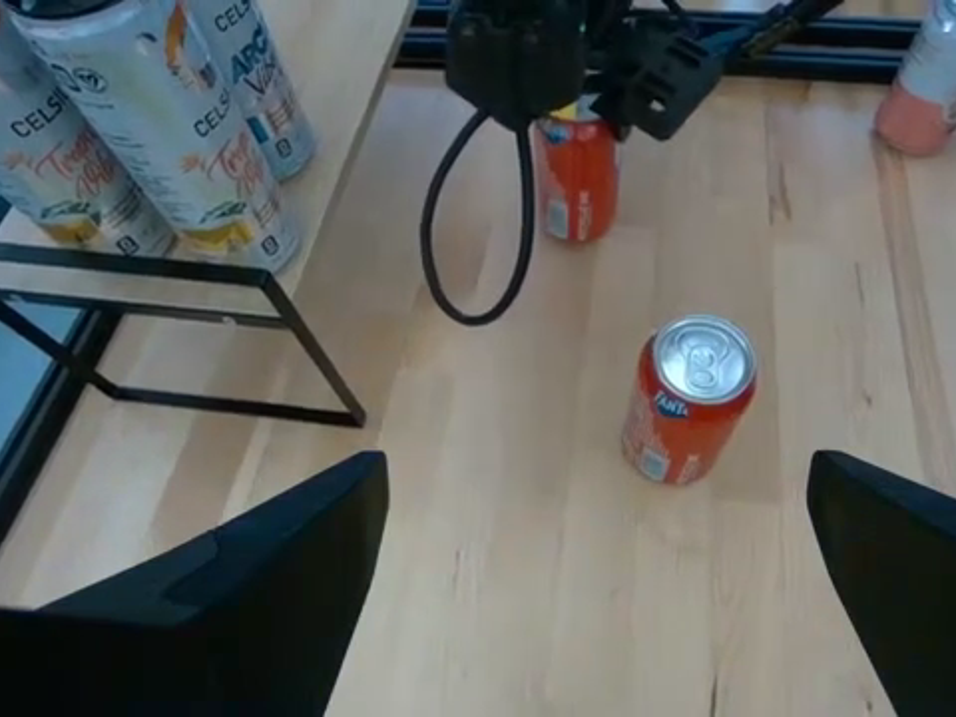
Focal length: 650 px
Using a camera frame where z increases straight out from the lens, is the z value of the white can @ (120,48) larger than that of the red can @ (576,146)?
no
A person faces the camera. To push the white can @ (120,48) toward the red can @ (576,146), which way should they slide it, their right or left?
left
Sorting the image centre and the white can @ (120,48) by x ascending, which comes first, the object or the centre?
the object
